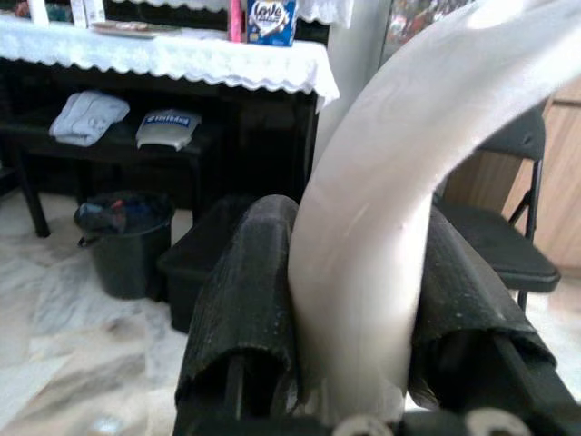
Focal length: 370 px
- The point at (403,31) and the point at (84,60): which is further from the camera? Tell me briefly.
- The point at (403,31), it's more distant.
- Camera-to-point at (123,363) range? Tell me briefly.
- Its depth is about 0.912 m.
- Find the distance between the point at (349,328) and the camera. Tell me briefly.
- Its depth is about 0.058 m.
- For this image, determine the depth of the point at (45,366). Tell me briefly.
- Depth: 0.892 m.
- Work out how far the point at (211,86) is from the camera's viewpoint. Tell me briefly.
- The camera is 1.045 m from the point at (211,86).
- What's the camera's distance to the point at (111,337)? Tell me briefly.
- Around 0.968 m.
